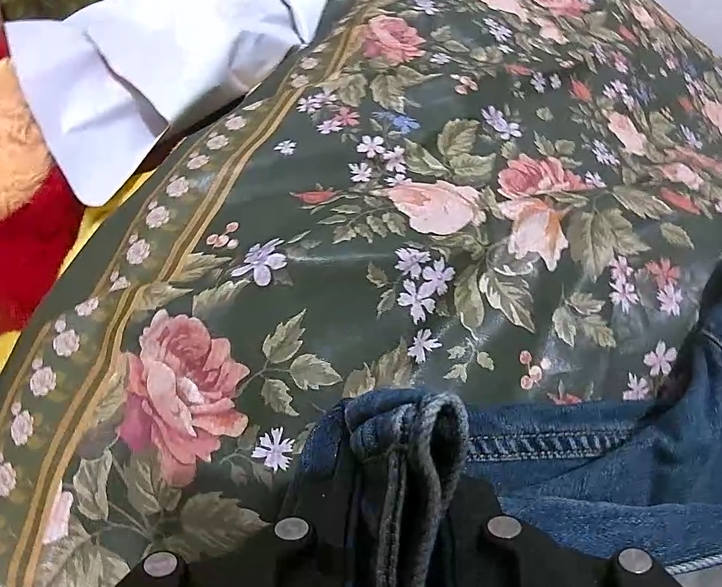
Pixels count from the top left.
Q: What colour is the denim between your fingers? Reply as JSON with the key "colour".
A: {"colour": "blue"}
Q: From the camera, how far is the spot near (165, 54)? Use a full sentence.
A: The estimated depth of the spot near (165, 54) from the camera is 25.8 centimetres.
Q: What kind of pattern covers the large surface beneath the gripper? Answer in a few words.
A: Roses, small flowers and leaves
Q: Which is farther away in this picture, pixel (632, 231) or pixel (447, 120)? Use a full sentence.
A: Between pixel (447, 120) and pixel (632, 231), the one that lies farther from the camera is pixel (447, 120).
Q: Now find how far pixel (447, 120) is from the spot near (165, 54). Use a full sentence.
A: Between the spot near (165, 54) and pixel (447, 120), the distance is 20.8 centimetres.
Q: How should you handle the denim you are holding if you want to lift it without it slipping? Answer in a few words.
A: Grip the bunched fold firmly, lift slowly
Q: Find the distance between the dark green floral bedspread near (459, 167) and the camera. Use a full sentence.
A: The camera is separated from the dark green floral bedspread near (459, 167) by 22.7 centimetres.
